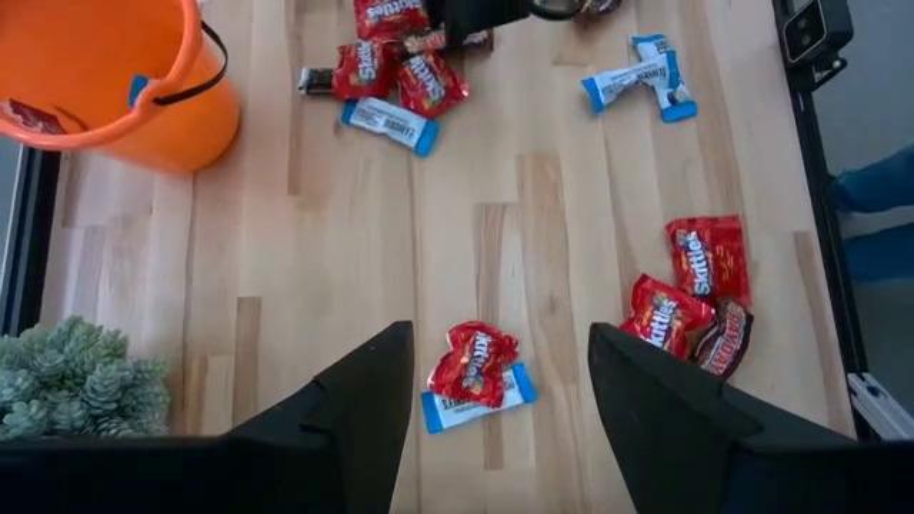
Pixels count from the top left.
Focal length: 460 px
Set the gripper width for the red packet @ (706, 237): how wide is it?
About 0.066 meters
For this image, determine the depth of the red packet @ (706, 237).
About 0.415 meters
